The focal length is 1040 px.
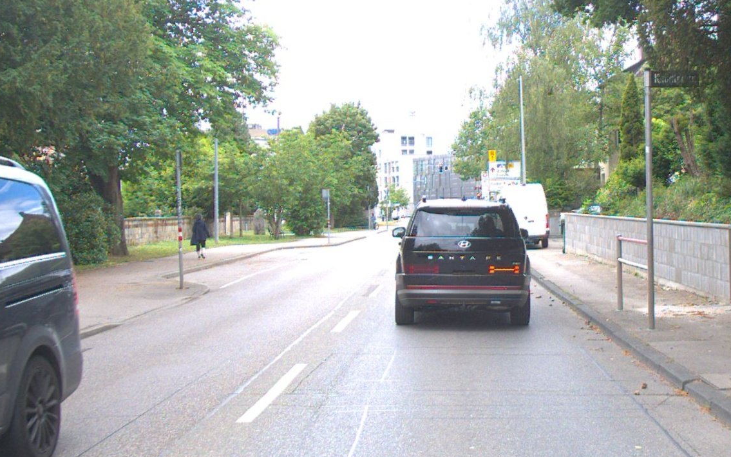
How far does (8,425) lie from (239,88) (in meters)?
37.2

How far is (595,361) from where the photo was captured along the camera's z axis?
10.2 m

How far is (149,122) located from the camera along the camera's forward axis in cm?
3213

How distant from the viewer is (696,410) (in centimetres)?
751

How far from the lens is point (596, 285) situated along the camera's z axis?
62.7 feet

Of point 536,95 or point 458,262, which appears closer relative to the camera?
point 458,262

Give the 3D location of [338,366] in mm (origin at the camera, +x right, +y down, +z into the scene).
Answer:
(-255, 1260, 10053)

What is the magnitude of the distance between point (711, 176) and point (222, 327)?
1485cm

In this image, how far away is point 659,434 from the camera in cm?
680

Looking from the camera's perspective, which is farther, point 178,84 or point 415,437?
point 178,84

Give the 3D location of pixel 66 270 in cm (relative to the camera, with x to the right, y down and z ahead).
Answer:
(-193, 26, 701)

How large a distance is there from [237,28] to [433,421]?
35.9m

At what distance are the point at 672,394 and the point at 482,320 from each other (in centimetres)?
604

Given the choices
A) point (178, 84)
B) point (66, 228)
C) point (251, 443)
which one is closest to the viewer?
point (251, 443)

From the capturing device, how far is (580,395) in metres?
8.24

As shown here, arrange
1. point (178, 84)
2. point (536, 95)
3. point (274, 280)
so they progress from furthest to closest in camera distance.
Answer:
point (536, 95) → point (178, 84) → point (274, 280)

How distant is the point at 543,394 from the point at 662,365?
81.0 inches

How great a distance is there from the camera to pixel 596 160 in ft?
203

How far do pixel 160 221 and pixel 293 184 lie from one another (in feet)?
29.2

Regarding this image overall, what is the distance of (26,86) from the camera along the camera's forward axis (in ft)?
69.3

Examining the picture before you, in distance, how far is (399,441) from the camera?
6.73m

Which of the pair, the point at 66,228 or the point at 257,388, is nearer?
the point at 66,228

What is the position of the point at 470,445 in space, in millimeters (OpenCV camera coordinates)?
(673, 1327, 6639)
